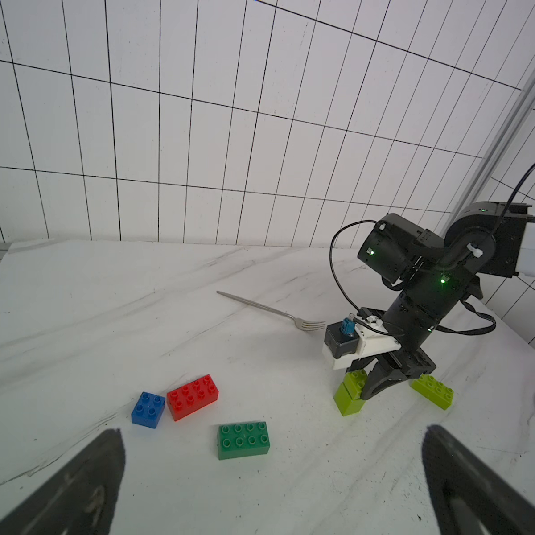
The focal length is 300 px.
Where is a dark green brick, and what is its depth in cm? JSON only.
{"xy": [243, 439], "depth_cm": 37.2}
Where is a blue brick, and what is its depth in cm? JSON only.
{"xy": [148, 409], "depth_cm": 37.1}
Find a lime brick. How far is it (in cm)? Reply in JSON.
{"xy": [434, 388], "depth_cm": 51.0}
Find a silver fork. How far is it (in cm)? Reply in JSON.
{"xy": [306, 326], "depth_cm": 56.6}
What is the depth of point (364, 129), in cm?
69.7
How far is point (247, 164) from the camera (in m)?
0.663
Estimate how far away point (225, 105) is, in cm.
58.3
